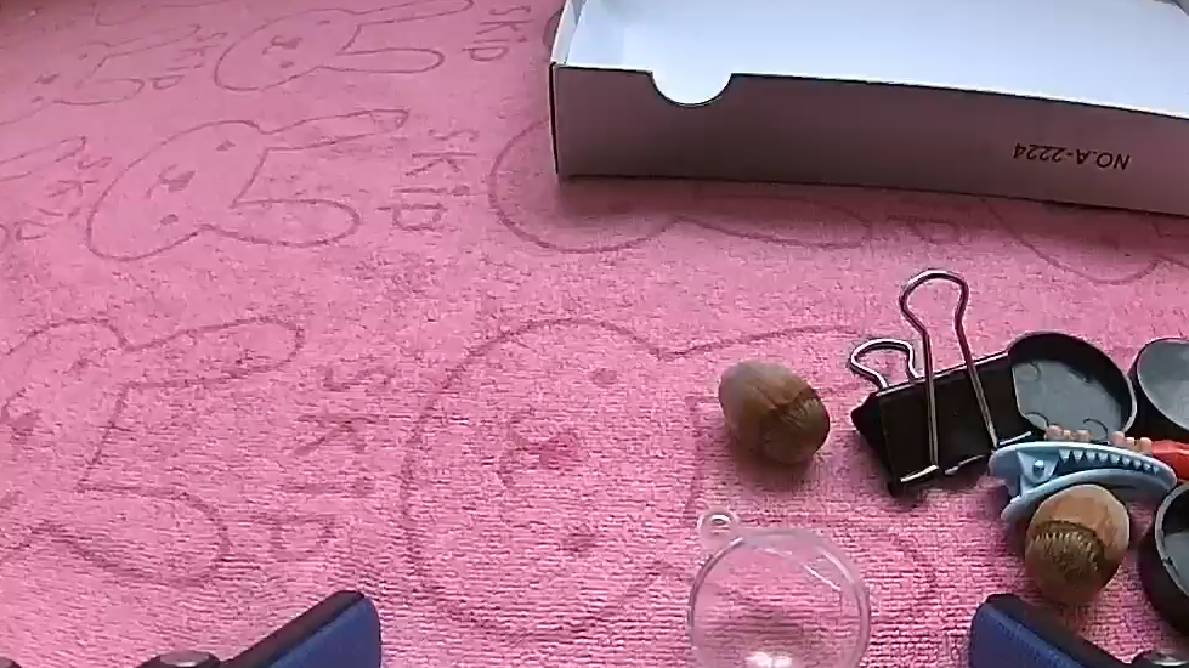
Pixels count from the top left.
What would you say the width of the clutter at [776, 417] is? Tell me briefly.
Just about 23 mm.
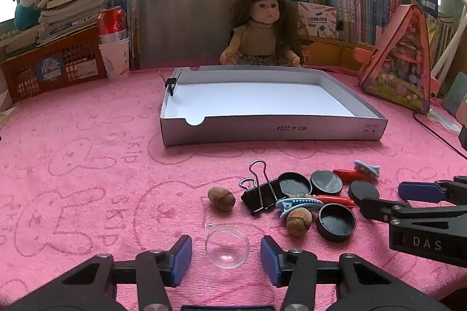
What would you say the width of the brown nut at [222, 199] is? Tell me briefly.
Just about 23 mm.
